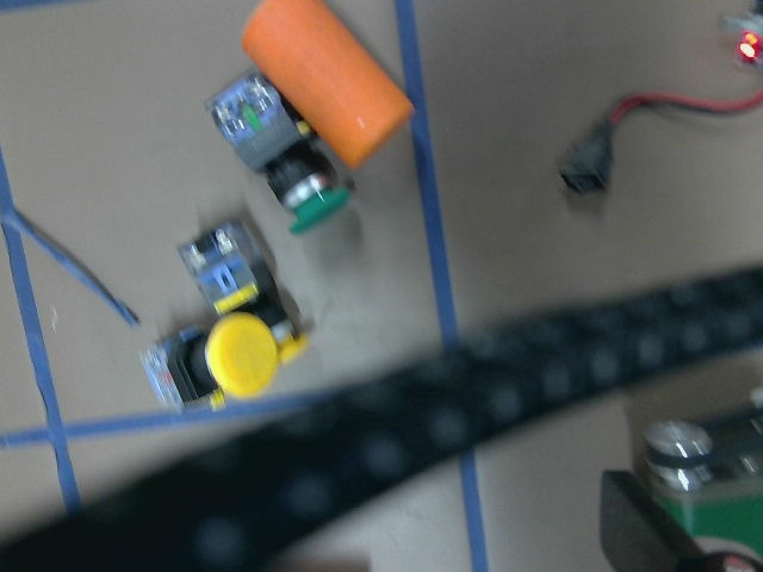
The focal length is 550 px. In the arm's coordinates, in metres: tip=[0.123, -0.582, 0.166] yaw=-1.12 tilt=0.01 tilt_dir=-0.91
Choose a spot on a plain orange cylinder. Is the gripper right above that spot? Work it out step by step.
Plain orange cylinder: at (295, 41)
Spot straight below the gripper: (404, 354)
Error right in the picture ~ -0.051 m
Error up in the picture ~ 0.165 m
Picture right, in the arm's axes = (cos(yaw), sin(yaw)) = (cos(-1.12), sin(-1.12)) = (0.436, -0.900)
Picture up, in the arm's axes = (-sin(yaw), cos(yaw)) = (0.900, 0.436)
Move = error right * picture right + error up * picture up = -0.051 * (0.436, -0.900) + 0.165 * (0.900, 0.436) = (0.126, 0.118) m
Goal = tip + move = (0.123, -0.582) + (0.126, 0.118) = (0.249, -0.464) m
Distance to move = sqrt(0.126**2 + 0.118**2) = 0.173 m
Lined up (within 0.02 m)? 0.173 >= 0.02, so no
